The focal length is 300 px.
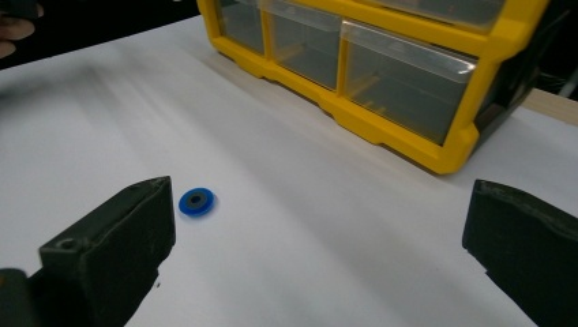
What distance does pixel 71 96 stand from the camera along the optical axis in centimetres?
39.4

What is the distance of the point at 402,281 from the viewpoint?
19.8 cm

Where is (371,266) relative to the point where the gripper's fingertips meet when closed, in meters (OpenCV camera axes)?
(0.049, 0.066, 0.095)

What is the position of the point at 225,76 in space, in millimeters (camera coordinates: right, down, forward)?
(-87, -120, 411)

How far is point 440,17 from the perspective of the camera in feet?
0.664

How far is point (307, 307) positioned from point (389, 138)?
6.53 inches

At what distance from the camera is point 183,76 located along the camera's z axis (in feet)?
1.371

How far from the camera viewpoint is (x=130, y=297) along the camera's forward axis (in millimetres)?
69

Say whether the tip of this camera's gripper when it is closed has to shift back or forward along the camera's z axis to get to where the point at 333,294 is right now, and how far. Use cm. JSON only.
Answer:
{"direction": "forward", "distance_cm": 8.2}

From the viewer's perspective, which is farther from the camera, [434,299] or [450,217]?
[450,217]

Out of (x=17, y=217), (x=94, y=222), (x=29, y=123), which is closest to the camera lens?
(x=94, y=222)

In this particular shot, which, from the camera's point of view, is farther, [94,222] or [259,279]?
[259,279]

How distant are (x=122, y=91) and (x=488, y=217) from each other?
43.8cm

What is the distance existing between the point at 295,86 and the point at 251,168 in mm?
128

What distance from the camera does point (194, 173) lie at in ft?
0.918

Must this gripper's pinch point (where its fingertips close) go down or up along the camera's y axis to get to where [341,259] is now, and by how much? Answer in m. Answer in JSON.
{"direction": "down", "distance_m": 0.062}

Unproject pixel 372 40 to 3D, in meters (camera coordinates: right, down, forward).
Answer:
(0.069, -0.101, 0.241)

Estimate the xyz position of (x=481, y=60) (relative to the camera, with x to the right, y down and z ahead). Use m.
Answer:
(0.125, -0.067, 0.190)

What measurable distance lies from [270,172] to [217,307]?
12.4 cm

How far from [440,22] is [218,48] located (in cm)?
32.8

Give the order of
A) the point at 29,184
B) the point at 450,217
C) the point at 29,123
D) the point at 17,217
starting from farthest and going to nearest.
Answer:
the point at 29,123 → the point at 29,184 → the point at 17,217 → the point at 450,217

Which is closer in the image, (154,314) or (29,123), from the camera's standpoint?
(154,314)

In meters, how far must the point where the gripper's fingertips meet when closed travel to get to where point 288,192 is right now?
0.147

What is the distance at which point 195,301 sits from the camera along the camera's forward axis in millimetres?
195

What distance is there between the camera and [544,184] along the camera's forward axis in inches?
9.91

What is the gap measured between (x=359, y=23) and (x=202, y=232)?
215 millimetres

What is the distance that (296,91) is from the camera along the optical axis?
373mm
